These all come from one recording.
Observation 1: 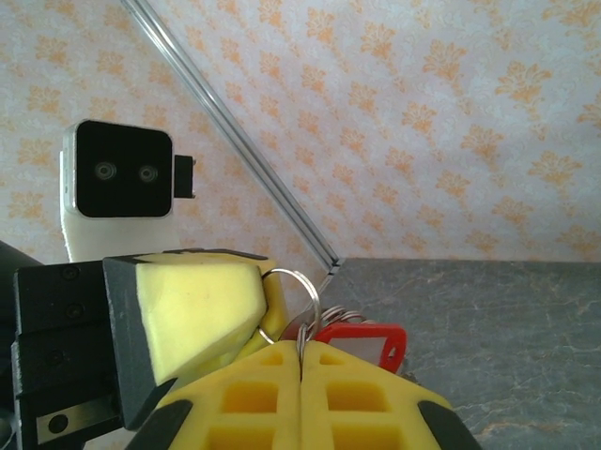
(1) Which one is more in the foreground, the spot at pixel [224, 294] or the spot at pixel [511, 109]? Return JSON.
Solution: {"answer": "spot at pixel [224, 294]"}
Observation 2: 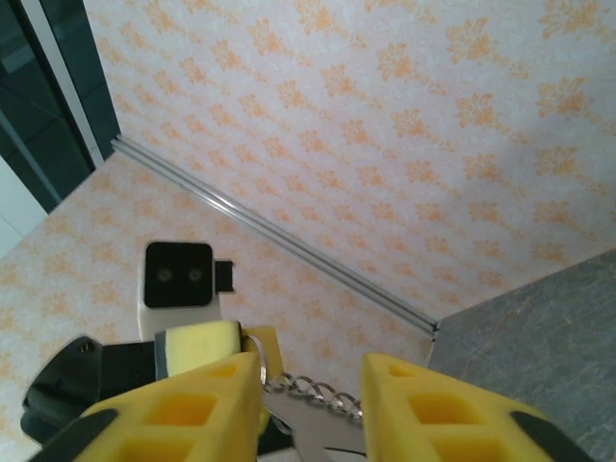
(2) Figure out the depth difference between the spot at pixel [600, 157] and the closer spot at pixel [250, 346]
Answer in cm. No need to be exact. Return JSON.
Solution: {"answer_cm": 31}
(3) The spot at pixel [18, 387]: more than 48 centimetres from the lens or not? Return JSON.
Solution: {"answer": true}
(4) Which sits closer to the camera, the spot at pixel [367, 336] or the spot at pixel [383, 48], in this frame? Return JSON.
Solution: {"answer": "spot at pixel [383, 48]"}
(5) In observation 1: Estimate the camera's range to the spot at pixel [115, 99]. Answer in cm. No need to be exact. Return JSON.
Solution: {"answer_cm": 71}
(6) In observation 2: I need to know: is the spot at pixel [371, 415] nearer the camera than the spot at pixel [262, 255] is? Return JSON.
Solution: {"answer": true}
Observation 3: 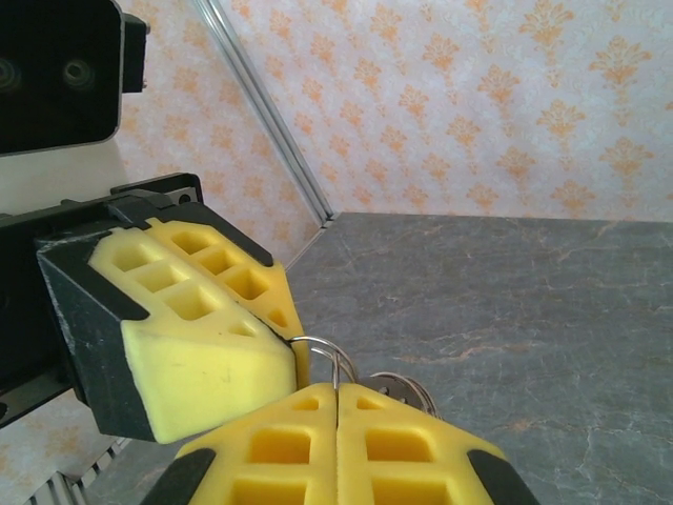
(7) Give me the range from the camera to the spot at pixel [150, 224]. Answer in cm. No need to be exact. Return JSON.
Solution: {"answer_cm": 12}
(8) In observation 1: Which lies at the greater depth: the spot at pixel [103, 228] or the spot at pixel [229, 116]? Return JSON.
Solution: {"answer": "spot at pixel [229, 116]"}
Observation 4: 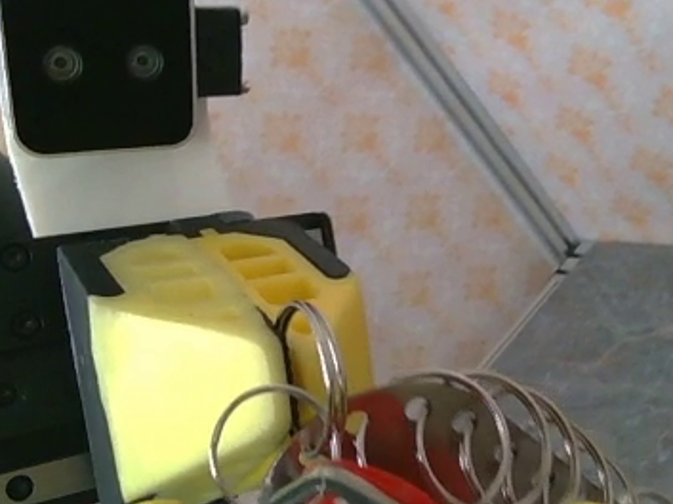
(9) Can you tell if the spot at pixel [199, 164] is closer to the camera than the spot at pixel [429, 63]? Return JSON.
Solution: {"answer": true}
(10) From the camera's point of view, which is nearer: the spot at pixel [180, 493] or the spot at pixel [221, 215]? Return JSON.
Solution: {"answer": "spot at pixel [180, 493]"}
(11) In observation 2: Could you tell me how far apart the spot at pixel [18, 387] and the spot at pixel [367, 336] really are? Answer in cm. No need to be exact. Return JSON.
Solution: {"answer_cm": 73}
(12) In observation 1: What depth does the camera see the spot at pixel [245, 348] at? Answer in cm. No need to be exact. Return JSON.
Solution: {"answer_cm": 10}
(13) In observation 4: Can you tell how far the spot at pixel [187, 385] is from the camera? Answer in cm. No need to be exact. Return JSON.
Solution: {"answer_cm": 12}
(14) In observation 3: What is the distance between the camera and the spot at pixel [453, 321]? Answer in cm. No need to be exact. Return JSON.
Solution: {"answer_cm": 57}
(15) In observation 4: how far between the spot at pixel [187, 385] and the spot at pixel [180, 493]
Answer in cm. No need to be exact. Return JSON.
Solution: {"answer_cm": 2}
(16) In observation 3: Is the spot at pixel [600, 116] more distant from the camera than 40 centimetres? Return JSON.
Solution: {"answer": true}
